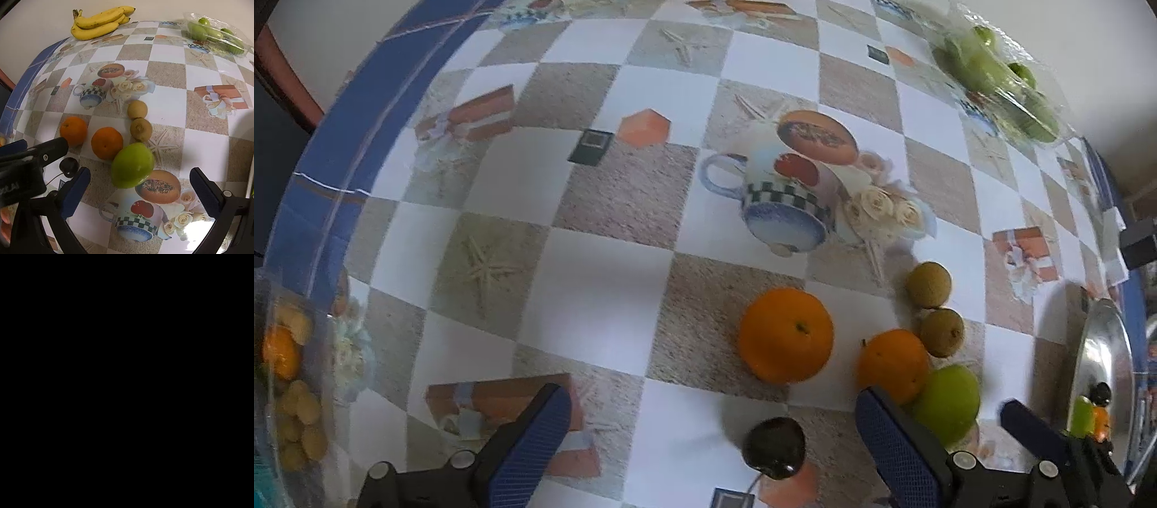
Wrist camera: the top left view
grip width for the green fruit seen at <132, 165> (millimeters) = 36
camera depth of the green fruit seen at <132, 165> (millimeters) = 107
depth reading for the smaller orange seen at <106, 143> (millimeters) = 122
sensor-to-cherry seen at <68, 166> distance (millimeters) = 130
